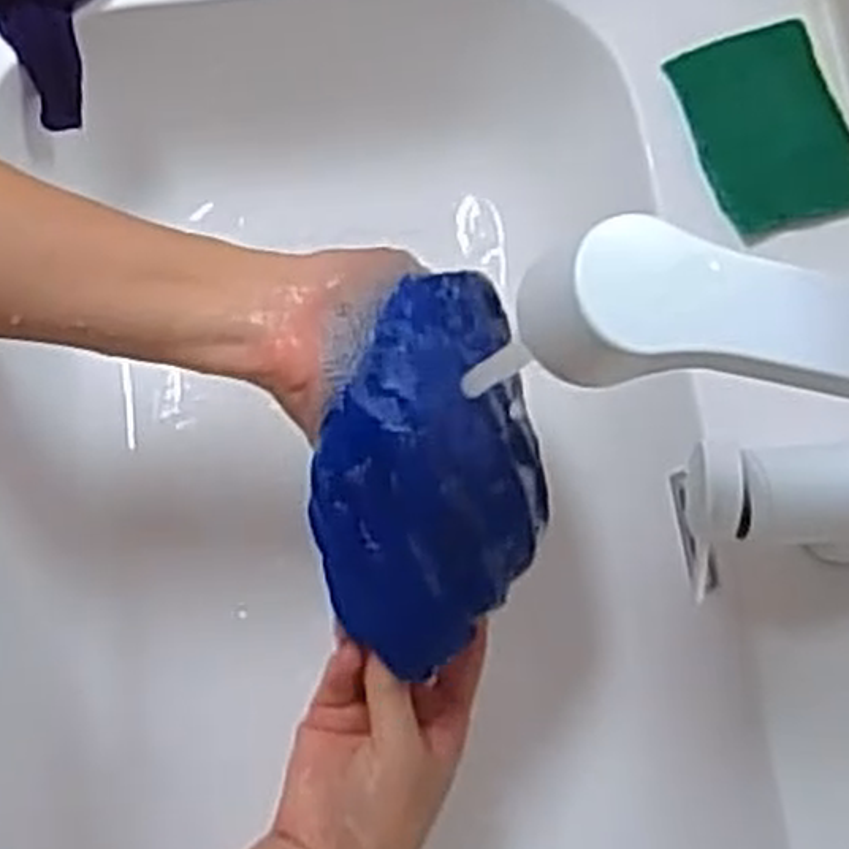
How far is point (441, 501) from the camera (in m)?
0.49
